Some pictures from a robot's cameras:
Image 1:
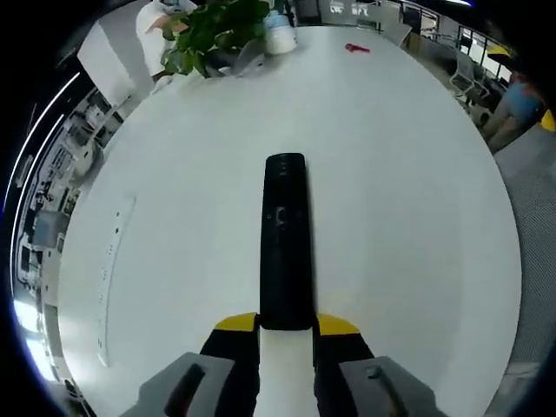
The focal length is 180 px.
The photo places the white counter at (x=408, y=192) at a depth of six inches.
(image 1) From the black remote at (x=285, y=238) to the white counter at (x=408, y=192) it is five inches.
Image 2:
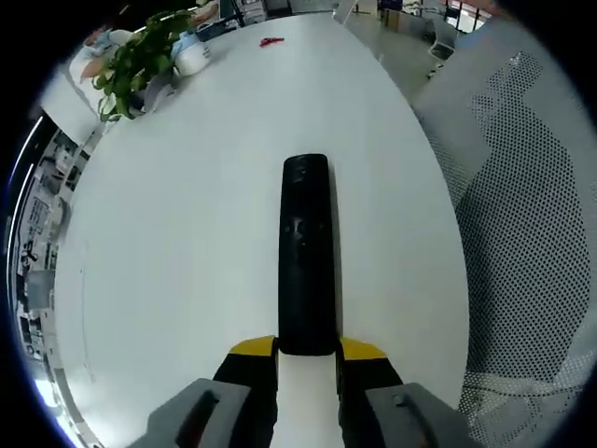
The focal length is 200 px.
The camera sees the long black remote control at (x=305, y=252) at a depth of five inches.
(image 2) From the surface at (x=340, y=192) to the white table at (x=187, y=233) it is six inches.
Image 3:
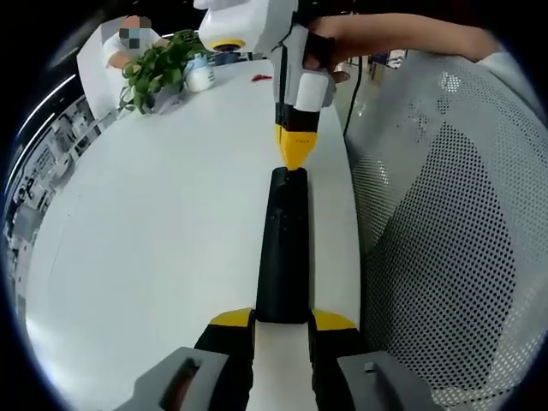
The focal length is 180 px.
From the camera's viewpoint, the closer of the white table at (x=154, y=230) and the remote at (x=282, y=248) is the remote.
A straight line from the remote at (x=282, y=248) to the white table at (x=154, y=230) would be six inches long.
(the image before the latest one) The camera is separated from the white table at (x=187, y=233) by seven inches.
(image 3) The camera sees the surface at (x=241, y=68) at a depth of twenty-seven inches.
